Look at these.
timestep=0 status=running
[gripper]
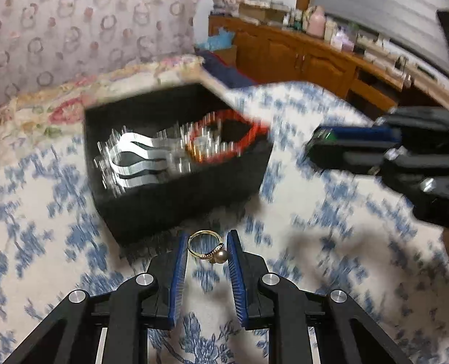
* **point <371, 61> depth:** 1074 mm
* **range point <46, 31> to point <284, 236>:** 2052 mm
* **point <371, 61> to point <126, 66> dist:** 1970 mm
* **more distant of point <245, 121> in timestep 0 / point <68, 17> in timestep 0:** Point <68, 17> in timestep 0
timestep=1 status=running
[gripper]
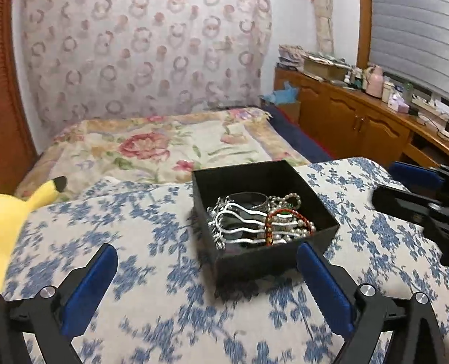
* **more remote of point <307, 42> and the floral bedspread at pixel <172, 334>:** Point <307, 42>
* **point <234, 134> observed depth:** 1161 mm
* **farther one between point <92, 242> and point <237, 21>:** Point <237, 21>
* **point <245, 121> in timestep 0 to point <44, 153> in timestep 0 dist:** 241 mm
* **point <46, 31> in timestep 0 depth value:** 1018 mm
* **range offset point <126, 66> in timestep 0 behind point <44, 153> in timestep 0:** 1481 mm
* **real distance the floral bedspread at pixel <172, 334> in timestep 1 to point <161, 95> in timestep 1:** 2023 mm
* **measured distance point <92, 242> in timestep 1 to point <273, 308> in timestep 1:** 221 mm
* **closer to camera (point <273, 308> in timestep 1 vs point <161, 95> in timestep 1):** Point <273, 308> in timestep 1
